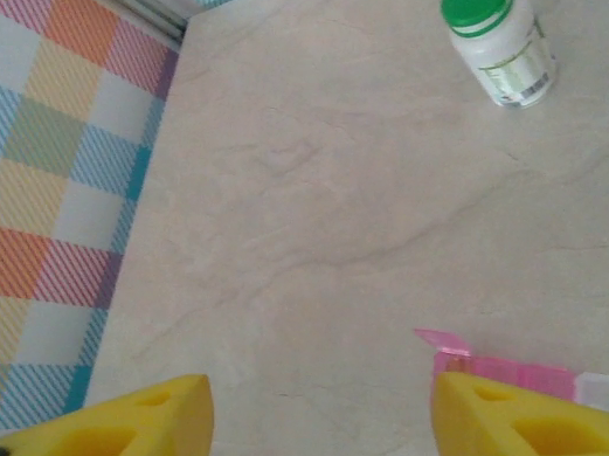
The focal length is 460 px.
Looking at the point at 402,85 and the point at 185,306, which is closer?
the point at 402,85

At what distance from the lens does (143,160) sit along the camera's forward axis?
74.6 cm

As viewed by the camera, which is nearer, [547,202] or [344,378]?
[547,202]

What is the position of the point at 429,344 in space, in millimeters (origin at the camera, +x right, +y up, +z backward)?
(93, -86, -337)

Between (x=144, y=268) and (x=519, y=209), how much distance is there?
1.538 ft

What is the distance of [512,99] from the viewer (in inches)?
12.84

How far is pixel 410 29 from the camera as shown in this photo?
42.4 cm

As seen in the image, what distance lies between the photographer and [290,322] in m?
0.428

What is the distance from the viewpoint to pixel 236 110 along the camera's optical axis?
567 mm

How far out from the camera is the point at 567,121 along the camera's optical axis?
31.3 centimetres

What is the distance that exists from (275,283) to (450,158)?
203 millimetres

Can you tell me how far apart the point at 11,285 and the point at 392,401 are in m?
0.532

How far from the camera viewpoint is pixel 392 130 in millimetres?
409

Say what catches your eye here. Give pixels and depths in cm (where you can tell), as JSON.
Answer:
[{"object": "bench", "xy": [332, 175], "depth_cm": 44.0}, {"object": "pink pill-box strip", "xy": [514, 379]}]

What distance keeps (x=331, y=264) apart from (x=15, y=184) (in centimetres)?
46.1

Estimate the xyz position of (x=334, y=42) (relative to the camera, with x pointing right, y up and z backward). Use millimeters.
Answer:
(33, 197, -486)

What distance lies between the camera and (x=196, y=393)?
83mm

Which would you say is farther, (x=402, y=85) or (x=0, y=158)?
(x=0, y=158)
